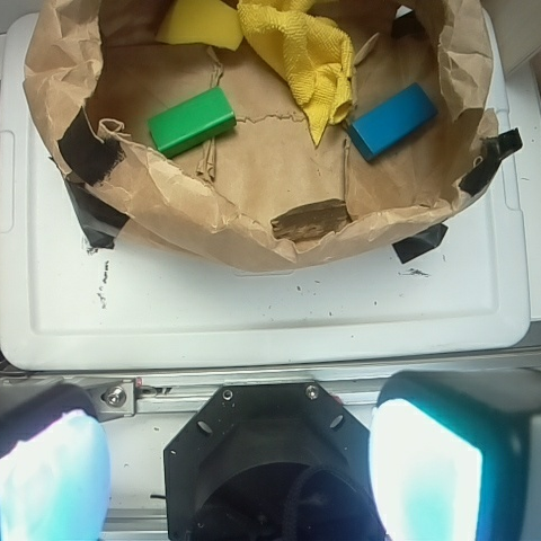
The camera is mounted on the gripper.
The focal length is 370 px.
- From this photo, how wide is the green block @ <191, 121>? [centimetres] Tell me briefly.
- The true width of the green block @ <191, 121> is 3.3 centimetres.
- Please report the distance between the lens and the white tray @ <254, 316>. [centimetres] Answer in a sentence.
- The white tray @ <254, 316> has a depth from the camera of 27.9 centimetres.
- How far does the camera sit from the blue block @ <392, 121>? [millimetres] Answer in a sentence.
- Seen from the camera, the blue block @ <392, 121> lies at a depth of 266 millimetres.
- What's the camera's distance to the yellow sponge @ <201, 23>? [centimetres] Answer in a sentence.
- Looking through the camera, the yellow sponge @ <201, 23> is about 25.5 centimetres away.
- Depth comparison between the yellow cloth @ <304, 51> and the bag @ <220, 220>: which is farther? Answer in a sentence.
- Of the yellow cloth @ <304, 51> and the bag @ <220, 220>, the one with the larger depth is the yellow cloth.
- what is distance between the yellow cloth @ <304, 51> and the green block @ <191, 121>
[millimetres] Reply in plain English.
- Straight-line distance, the yellow cloth @ <304, 51> to the green block @ <191, 121>: 93 millimetres.
